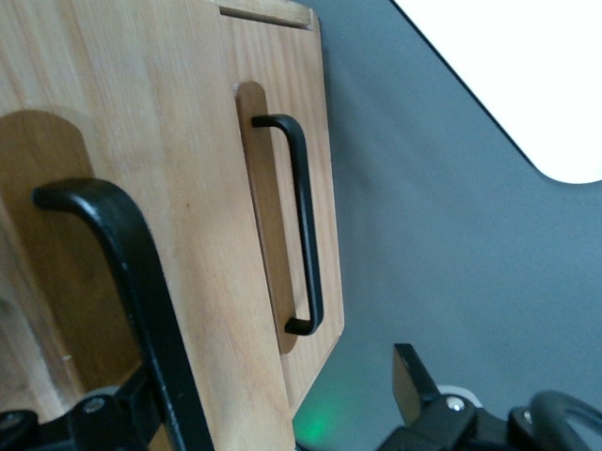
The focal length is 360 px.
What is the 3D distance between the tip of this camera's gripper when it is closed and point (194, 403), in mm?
42

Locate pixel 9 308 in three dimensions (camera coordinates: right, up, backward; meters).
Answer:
(-0.087, -0.025, -0.106)

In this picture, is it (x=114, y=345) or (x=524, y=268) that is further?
(x=524, y=268)

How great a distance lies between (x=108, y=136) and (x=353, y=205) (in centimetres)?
27.4

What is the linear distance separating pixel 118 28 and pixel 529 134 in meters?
0.279

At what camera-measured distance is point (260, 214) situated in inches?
9.87

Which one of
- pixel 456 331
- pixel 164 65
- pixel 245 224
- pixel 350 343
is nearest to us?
pixel 164 65

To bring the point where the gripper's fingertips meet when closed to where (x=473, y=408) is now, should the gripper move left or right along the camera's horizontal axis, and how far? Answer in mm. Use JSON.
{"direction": "right", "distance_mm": 53}

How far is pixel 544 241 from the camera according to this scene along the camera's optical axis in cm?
30.3

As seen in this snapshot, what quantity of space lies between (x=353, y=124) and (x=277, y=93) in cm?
10.3

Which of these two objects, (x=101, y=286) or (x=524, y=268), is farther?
(x=524, y=268)

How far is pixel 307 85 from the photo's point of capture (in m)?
0.303

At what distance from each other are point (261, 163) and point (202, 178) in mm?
84

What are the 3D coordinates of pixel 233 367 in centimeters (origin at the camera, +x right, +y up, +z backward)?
(-3.9, -7.6, -19.4)

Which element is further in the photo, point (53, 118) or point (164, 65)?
point (164, 65)

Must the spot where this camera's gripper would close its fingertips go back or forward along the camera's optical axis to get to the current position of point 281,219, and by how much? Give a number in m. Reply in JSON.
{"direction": "forward", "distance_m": 0.120}

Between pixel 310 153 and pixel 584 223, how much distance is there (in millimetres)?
228

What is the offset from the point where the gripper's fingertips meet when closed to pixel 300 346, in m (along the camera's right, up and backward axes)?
(0.005, -0.054, -0.166)

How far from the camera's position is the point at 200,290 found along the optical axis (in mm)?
169

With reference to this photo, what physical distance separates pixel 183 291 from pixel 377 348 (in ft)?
1.061

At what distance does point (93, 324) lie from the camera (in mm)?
124

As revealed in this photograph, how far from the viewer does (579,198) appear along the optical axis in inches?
11.04

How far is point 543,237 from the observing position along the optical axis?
0.991 feet

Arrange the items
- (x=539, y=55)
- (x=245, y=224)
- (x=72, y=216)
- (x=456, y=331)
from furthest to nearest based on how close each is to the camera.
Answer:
(x=456, y=331) → (x=539, y=55) → (x=245, y=224) → (x=72, y=216)

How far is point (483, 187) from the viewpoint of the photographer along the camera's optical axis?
309mm

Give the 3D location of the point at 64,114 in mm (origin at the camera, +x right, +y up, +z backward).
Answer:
(-76, 35, -113)

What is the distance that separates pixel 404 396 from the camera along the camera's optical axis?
0.119 metres
